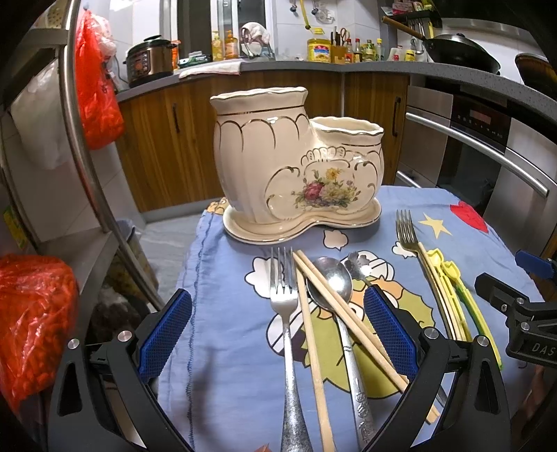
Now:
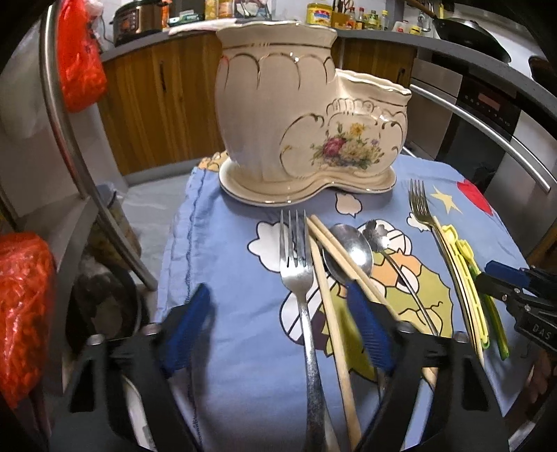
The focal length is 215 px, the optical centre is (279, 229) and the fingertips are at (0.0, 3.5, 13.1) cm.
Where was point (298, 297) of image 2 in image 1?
[283, 318]
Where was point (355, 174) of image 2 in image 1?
[338, 212]
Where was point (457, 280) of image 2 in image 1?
[440, 300]
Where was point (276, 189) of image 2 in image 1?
[268, 230]
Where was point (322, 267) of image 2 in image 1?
[305, 294]
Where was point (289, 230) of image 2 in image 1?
[278, 264]
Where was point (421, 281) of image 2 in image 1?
[402, 303]
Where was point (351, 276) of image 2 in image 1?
[329, 301]
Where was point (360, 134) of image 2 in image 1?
[335, 177]
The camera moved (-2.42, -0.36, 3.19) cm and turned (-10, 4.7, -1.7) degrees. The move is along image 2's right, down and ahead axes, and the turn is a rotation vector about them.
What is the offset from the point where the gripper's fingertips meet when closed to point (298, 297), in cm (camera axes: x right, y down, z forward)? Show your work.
Match in image 1: (283, 318)
Lens distortion: small
Without the rotation = (283, 318) rotated by (10, -4.7, 1.7) degrees = (264, 277)
Disparity in x = 264 − 298 = -34 px
Pixels from centre = 264 − 279 = -15 px
Depth = (focal length × move right − pixels from centre × move ahead) ÷ disparity = (215 × (-2.42) − (-15) × 3.19) ÷ (-34) = (-520.3 − (-47.85)) ÷ (-34) = -472.45 ÷ (-34) = 13.9 cm
Right of the camera = (x − centre x) × depth ÷ focal length = (298 − 279) × 13.9 ÷ 215 = 1.2 cm
Down from the camera = (y − centre y) × depth ÷ focal length = (297 − 229) × 13.9 ÷ 215 = 4.4 cm
Offset = (right, down, depth) − fingertips = (1.2, 4.4, 13.9) − (0.0, 3.5, 13.1) = (1.2, 0.9, 0.8) cm
Between the fingers? maybe
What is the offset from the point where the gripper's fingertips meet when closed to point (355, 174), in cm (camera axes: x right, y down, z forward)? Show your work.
Match in image 1: (338, 212)
Lens distortion: too large to triangulate
Estimated depth ≈ 18.0 cm
Right of the camera ≈ 6.9 cm
Down from the camera ≈ -5.0 cm
Offset = (right, down, depth) − fingertips = (6.9, -5.0, 18.0) − (0.0, 3.5, 13.1) = (6.9, -8.5, 4.9) cm
Between the fingers? no
